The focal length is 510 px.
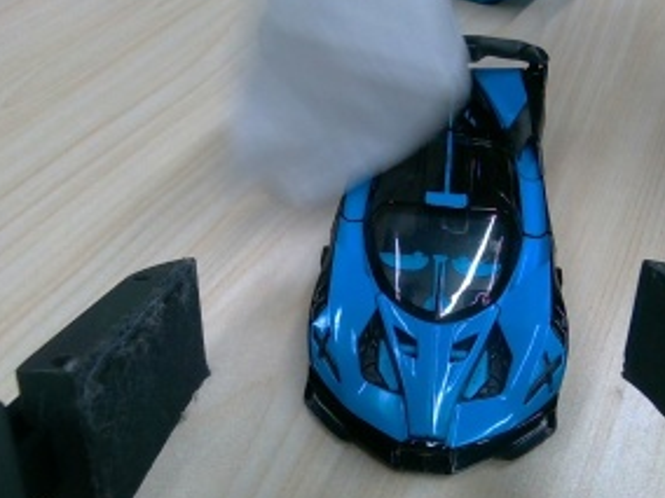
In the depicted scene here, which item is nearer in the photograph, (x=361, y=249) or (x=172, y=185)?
(x=361, y=249)

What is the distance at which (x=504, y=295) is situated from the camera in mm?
134

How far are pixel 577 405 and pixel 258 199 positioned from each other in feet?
0.421

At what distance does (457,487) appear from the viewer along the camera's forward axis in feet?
0.421

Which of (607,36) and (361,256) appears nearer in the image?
(361,256)

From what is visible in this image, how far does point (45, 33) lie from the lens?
28.1cm

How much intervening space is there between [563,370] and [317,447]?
0.225 feet

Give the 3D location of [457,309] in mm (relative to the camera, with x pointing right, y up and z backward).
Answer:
(34, -16, -135)

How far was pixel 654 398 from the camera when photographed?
3.44 inches

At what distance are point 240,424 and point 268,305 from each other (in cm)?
3.9

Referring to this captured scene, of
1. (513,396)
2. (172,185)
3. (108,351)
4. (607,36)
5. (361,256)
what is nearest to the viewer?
(108,351)

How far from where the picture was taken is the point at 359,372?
0.132 meters

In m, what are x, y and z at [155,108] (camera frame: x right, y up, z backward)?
(-0.079, 0.063, -0.234)

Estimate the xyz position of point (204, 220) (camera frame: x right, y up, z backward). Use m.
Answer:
(-0.046, 0.010, -0.191)

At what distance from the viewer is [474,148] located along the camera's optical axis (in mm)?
157

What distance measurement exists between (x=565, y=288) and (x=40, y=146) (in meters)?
0.217

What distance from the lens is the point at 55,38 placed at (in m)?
0.279

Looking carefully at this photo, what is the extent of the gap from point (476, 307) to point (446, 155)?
0.165ft

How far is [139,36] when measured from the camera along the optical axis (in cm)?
27.3

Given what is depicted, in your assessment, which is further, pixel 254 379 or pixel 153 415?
pixel 254 379

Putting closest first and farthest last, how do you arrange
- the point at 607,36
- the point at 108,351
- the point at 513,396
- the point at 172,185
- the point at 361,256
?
the point at 108,351
the point at 513,396
the point at 361,256
the point at 172,185
the point at 607,36

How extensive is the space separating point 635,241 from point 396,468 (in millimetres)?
113

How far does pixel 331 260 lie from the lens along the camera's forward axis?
148mm
